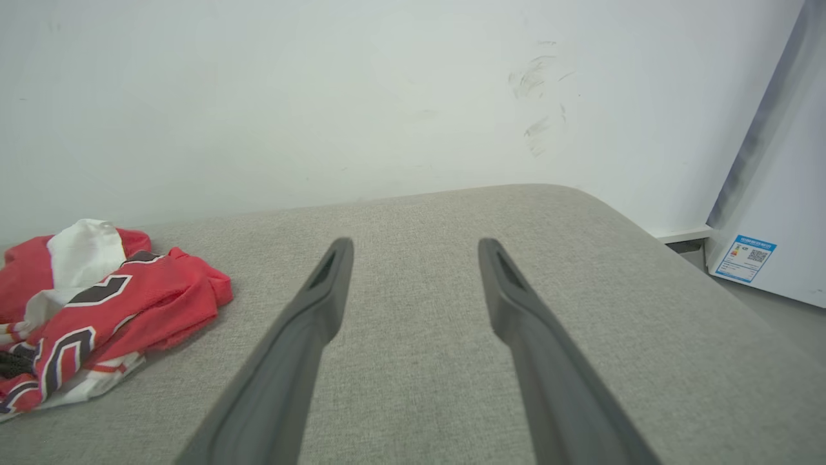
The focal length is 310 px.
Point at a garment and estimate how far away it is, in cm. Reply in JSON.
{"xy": [153, 302], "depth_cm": 20.1}
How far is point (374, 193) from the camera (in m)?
0.624
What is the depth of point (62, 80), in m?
0.459
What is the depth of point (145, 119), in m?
0.504
